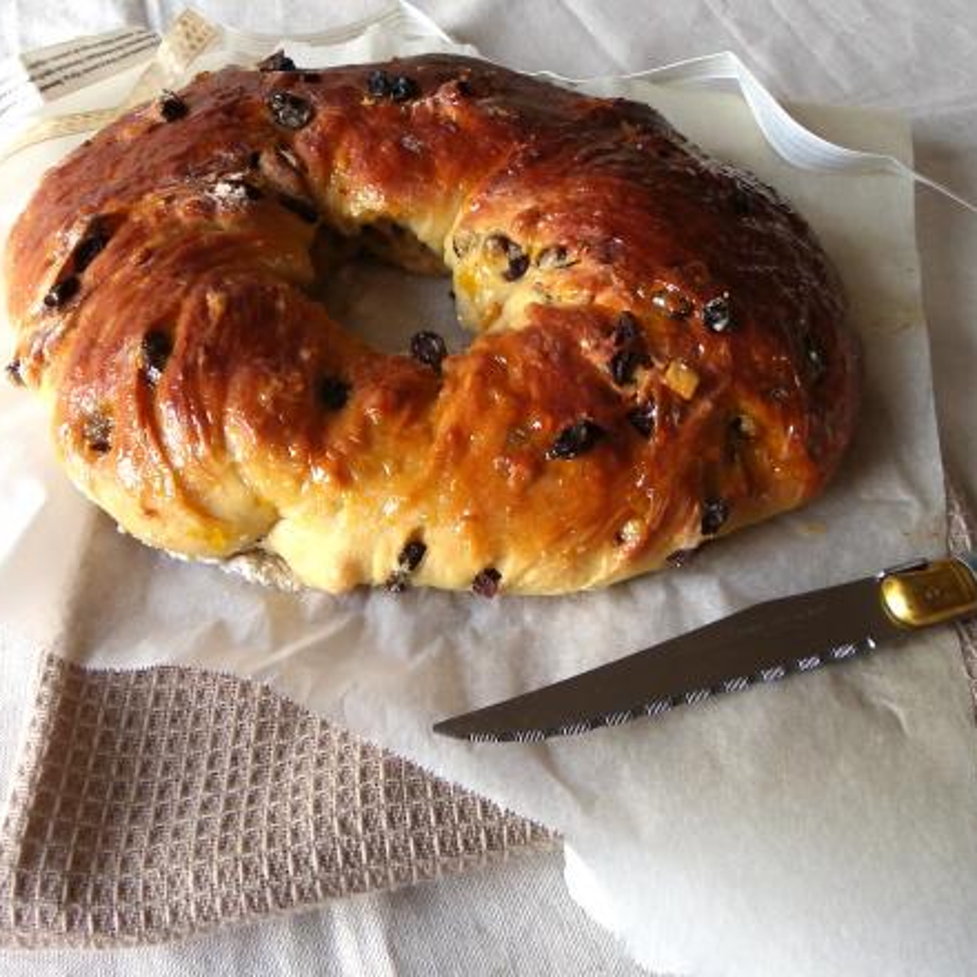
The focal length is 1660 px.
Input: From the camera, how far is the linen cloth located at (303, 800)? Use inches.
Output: The depth is 16.6in.
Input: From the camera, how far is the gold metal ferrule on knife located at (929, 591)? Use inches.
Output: The depth is 17.4in.
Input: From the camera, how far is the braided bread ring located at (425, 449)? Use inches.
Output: The depth is 16.7in.
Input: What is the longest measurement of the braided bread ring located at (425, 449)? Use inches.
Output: Somewhere around 8.9in.
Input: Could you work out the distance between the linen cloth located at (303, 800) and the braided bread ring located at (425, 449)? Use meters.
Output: 0.094m or so.
